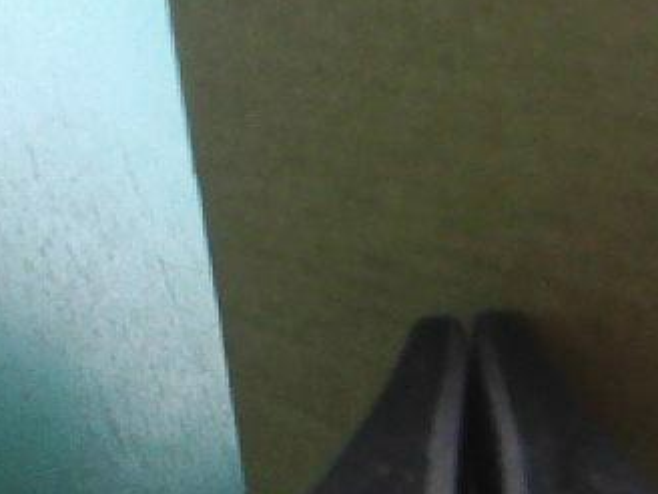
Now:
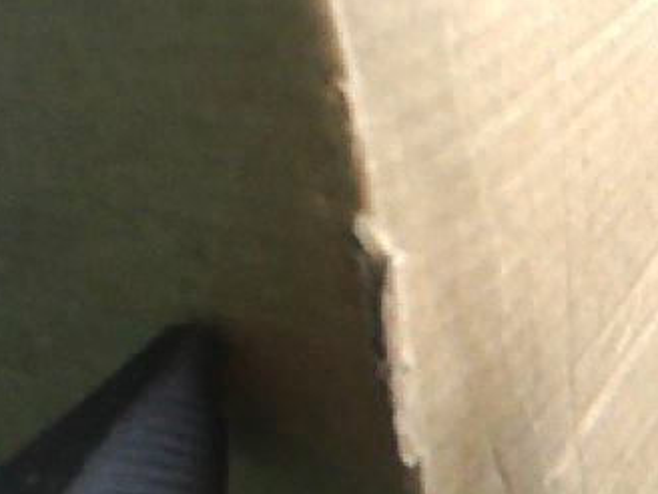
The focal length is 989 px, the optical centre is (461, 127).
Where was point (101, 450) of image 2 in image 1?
on the gripper
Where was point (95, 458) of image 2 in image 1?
on the gripper
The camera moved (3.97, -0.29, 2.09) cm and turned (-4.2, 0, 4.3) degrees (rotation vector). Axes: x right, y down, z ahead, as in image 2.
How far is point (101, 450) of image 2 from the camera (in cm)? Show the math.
Match in image 1: it moves with the camera, so can't triangulate
Depth: about 8.7 cm
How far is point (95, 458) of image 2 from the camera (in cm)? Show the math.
Match in image 1: it moves with the camera, so can't triangulate
Depth: about 8.5 cm
